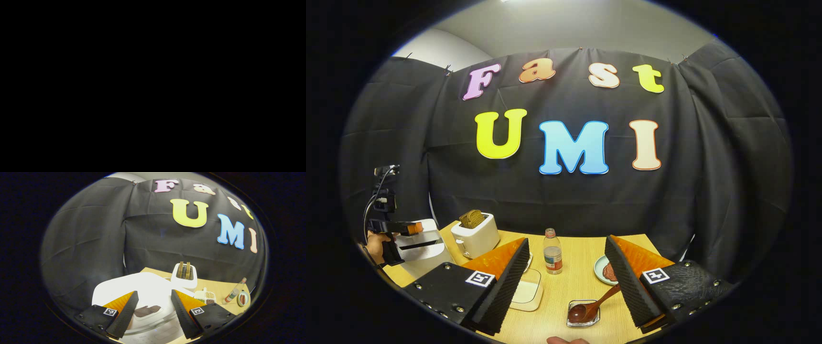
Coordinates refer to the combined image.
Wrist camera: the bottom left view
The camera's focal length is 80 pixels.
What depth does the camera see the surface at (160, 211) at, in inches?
22.8 in
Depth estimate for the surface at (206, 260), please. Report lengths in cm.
59.1 cm
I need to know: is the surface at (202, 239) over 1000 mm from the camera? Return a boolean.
false
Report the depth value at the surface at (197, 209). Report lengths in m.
0.452 m
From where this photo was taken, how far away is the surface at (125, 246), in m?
0.905 m
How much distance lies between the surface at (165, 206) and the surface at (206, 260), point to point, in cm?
70.2 cm
